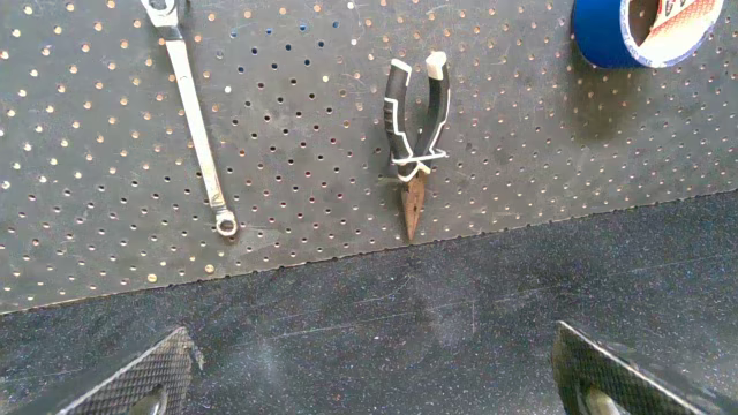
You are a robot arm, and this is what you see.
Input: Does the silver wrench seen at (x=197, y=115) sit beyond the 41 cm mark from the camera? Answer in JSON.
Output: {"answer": false}
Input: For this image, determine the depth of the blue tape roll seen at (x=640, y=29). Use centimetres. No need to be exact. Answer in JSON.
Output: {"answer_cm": 32}
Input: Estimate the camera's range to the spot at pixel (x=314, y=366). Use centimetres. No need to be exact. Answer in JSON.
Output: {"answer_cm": 27}
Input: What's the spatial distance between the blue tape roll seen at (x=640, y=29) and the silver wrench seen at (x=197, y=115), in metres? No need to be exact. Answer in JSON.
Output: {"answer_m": 0.38}
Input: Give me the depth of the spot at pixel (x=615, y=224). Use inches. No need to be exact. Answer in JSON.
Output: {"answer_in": 15}
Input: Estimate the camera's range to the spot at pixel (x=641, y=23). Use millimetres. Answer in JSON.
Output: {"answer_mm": 323}
